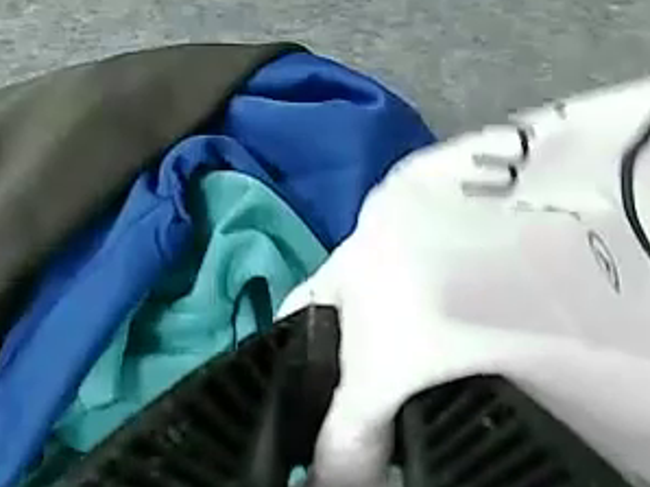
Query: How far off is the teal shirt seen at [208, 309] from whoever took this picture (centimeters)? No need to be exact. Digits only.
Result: 34
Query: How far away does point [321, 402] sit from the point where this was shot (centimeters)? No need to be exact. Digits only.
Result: 12
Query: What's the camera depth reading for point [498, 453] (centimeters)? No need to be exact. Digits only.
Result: 10
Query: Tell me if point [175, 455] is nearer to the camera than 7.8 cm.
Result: No
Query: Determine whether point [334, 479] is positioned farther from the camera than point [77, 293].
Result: No
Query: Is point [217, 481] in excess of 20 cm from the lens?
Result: No
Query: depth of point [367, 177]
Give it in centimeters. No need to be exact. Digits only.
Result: 37
